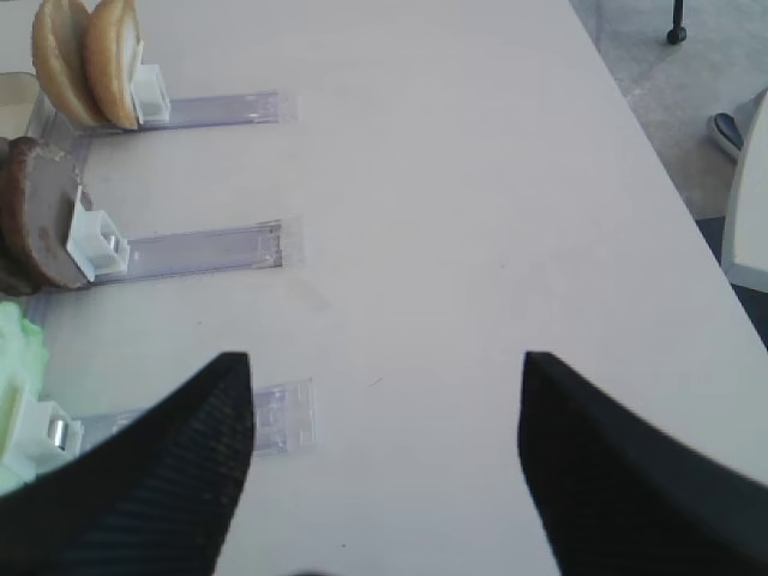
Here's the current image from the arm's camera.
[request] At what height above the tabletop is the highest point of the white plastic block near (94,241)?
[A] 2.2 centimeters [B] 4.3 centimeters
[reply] B
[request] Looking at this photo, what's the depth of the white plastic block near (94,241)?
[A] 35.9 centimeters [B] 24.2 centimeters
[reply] A
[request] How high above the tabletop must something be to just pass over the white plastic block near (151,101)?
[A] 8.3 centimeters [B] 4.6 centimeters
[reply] B
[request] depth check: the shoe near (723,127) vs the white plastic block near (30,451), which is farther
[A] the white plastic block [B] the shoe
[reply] B
